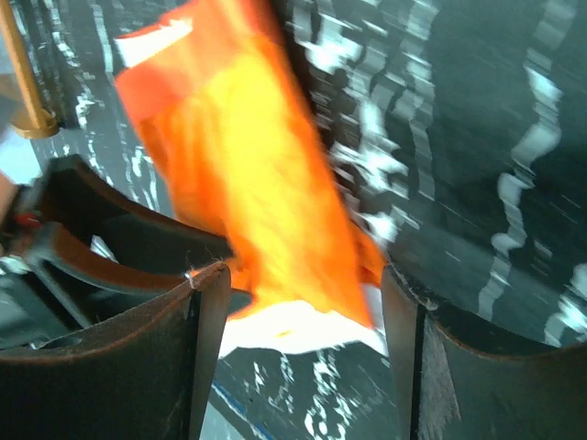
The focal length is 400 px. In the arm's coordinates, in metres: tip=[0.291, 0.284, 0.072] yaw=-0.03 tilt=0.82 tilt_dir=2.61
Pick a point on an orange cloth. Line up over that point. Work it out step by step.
Orange cloth: pixel (211, 95)
Going straight down, the gripper lands at: (389, 217)
Offset right in the picture ≈ -0.112 m
Offset up in the picture ≈ 0.043 m
Picture right, in the arm's axes = (cos(yaw), sin(yaw)) = (cos(-0.03), sin(-0.03)) = (1.000, -0.030)
Picture up, in the arm's axes = (-sin(yaw), cos(yaw)) = (0.030, 1.000)
Move = offset right × picture right + offset up × picture up = -0.112 × (1.000, -0.030) + 0.043 × (0.030, 1.000) = (-0.111, 0.046) m
New position = tip + move = (0.291, 0.284) + (-0.111, 0.046) = (0.180, 0.330) m
Length of the move = √((-0.111)² + 0.046²) = 0.120 m
Lined up before the move (within 0.02 m)? 0.120 ≥ 0.02, so no
